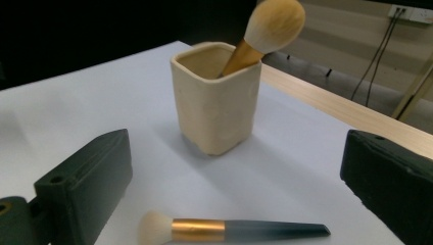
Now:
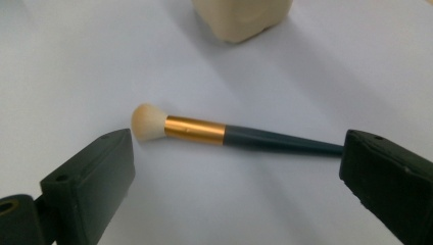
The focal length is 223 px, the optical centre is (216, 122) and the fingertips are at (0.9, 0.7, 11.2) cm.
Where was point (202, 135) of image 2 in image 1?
[205, 232]
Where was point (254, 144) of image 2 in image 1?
[251, 234]
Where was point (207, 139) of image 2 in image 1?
[210, 235]
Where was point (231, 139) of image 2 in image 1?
[230, 233]
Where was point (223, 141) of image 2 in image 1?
[224, 236]
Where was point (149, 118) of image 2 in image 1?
[157, 224]
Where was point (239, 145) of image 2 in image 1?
[239, 237]
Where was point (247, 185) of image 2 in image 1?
out of view
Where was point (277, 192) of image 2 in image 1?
out of view
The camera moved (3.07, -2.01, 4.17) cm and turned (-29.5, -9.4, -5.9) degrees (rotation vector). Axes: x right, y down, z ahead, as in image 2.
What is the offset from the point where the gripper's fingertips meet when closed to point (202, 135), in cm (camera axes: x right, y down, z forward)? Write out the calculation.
Same point in image 1: (205, 232)
Lens distortion: small
Without the rotation = (205, 232) rotated by (29.5, 9.4, 5.9) degrees = (237, 110)
Shift in x = 237 - 202 = 35 px
Pixels from centre = 237 - 216 = 21 px
Depth = (focal length · move right - pixels from centre · move ahead) / shift = (223 · 3.07 - 21 · 4.17) / 35 = (684.61 - 87.57) / 35 = 597.04 / 35 = 17.1 cm
Right of the camera = (x - centre x) · depth / focal length = (202 - 216) · 17.1 / 223 = -1.1 cm
Down from the camera = (y - centre y) · depth / focal length = (135 - 122) · 17.1 / 223 = 1.0 cm
Offset = (right, down, depth) - fingertips = (-1.1, 1.0, 17.1) - (0.9, 0.7, 11.2) = (-2.0, 0.3, 5.9) cm
If I closed now, would that point be between the fingertips? no
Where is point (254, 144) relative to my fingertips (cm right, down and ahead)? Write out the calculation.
Same point in image 1: (251, 234)
Lens distortion: small
Without the rotation = (251, 234) rotated by (29.5, 9.4, 5.9) degrees = (279, 117)
Shift in y = 117 - 144 = -27 px
Pixels from centre = 117 - 122 = -5 px
Depth = (focal length · move down - pixels from centre · move ahead) / shift = (223 · (-2.01) - (-5) · 4.17) / (-27) = (-448.23 - (-20.85)) / (-27) = -427.38 / (-27) = 15.8 cm
Right of the camera = (x - centre x) · depth / focal length = (254 - 216) · 15.8 / 223 = 2.7 cm
Down from the camera = (y - centre y) · depth / focal length = (144 - 122) · 15.8 / 223 = 1.6 cm
Offset = (right, down, depth) - fingertips = (2.7, 1.6, 15.8) - (0.9, 0.7, 11.2) = (1.8, 0.9, 4.6) cm
If I closed now, would that point be between the fingertips? no
